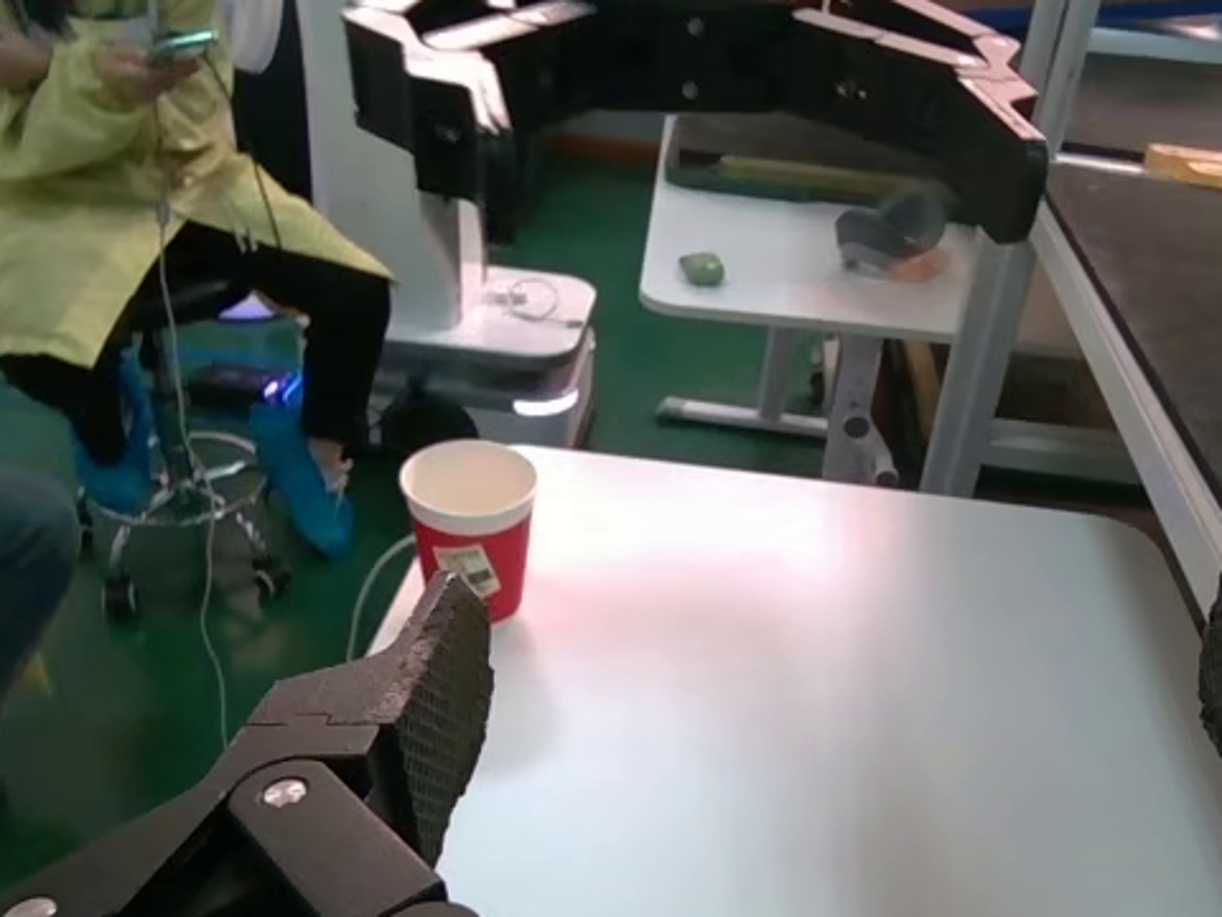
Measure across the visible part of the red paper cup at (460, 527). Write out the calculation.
Actual size ≈ 7.8 cm
Endpoints: (410, 520), (531, 537)
Size in pixels = √((531 - 410)² + (537 - 520)²) = 122 px
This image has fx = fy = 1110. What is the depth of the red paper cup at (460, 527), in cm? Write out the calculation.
Distance = focal length · actual size / size in pixels = 1110 · 7.8 / 122 = 71.0 cm
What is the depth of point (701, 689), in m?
0.747
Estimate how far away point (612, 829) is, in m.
0.647
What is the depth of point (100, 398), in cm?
170.8
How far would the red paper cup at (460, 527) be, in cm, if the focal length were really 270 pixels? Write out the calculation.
Distance = focal length · actual size / size in pixels = 270 · 7.8 / 122 = 17.3 cm
